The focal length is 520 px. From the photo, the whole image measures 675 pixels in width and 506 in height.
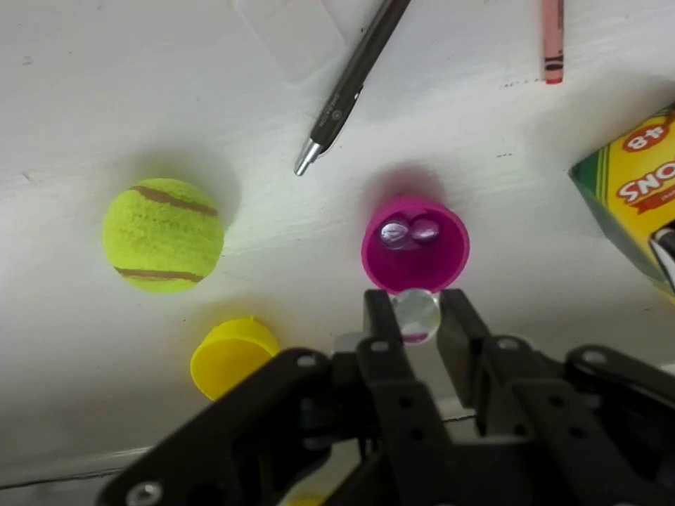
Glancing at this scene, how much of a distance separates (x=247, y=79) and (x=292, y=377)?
20.3cm

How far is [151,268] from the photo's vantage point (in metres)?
0.26

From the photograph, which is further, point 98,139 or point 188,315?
point 188,315

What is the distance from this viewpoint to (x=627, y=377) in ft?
0.37

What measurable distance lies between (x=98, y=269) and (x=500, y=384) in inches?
11.36

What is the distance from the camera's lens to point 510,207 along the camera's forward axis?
0.31 metres

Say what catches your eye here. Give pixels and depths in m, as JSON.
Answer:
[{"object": "yellow cup", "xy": [230, 358], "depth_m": 0.348}, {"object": "pink bowl", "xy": [412, 266], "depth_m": 0.308}, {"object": "dark pen", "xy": [351, 87], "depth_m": 0.267}]

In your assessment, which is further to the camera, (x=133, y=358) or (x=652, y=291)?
(x=133, y=358)

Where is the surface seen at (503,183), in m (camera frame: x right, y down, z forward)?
(0.096, -0.040, 0.301)

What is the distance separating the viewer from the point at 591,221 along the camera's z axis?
31.2 centimetres

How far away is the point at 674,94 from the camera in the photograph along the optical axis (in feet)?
0.91

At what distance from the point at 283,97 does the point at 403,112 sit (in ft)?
0.22

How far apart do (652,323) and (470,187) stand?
0.16m

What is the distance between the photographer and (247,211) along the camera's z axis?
1.016ft

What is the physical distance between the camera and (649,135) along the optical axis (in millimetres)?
269

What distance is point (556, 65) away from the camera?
265 millimetres

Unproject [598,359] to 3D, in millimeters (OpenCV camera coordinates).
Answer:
(60, 24, 120)

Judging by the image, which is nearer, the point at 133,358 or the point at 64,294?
the point at 64,294
